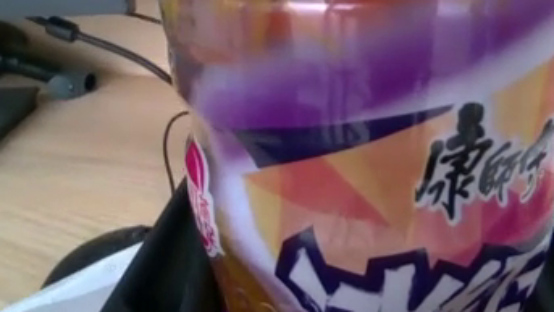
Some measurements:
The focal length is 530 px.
[request] Could you estimate how far the spot at column 55, row 180 is from the camera? Answer in a sentence.
[reply] It's 35.1 cm away.
[request] Would you say the spot at column 46, row 94 sits under 80 cm away from the camera? (yes/no)
[reply] Yes
[request] How far does the camera sit from the spot at column 146, row 76? Answer in a sentence.
[reply] The spot at column 146, row 76 sits about 51.2 cm away.
[request] How far away does the spot at column 147, row 189 sit from the point where this was shot? Answer in a sentence.
[reply] The spot at column 147, row 189 sits about 33.7 cm away.
